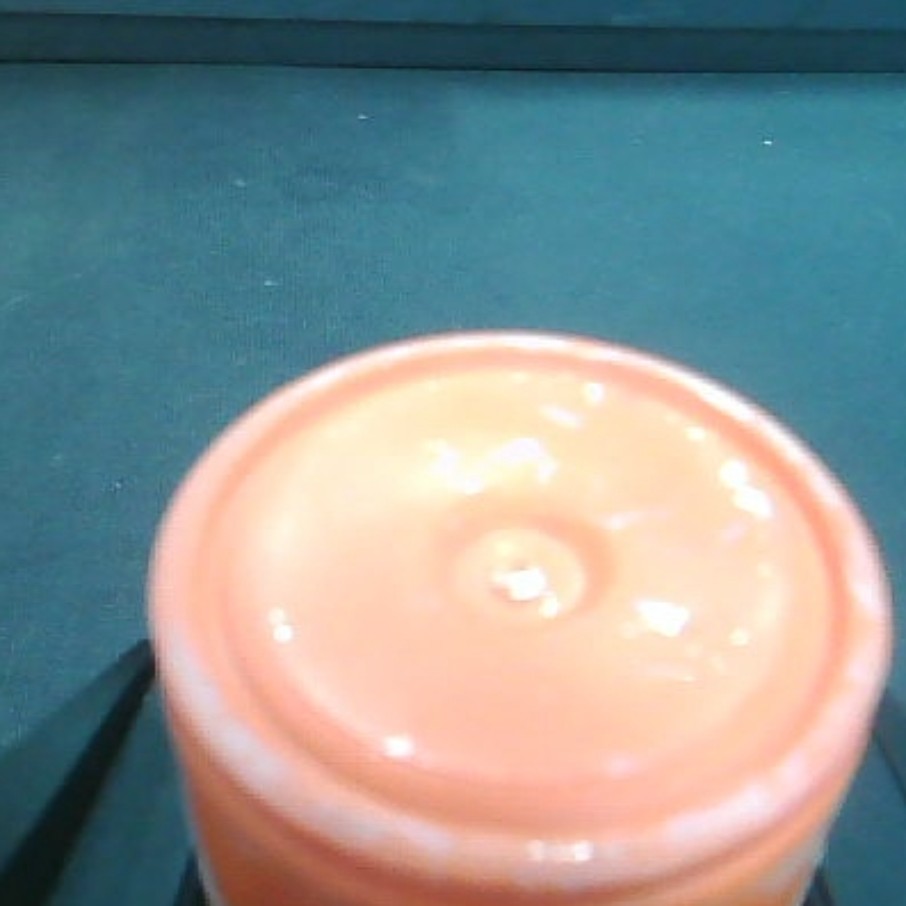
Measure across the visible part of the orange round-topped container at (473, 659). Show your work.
True span ≈ 5.1 cm
Endpoints: (158, 659), (886, 659)
Span in the image = 886 − 158 = 728 px
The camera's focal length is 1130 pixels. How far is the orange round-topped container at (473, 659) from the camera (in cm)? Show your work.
Depth = focal length × true span / span in the image = 1130 × 5.1 / 728 = 7.9 cm
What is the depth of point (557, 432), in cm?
9.5
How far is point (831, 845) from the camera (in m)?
0.08
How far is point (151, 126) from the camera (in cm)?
81.2
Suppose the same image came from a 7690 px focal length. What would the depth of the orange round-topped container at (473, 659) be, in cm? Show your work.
Depth = focal length × true span / span in the image = 7690 × 5.1 / 728 = 53.9 cm
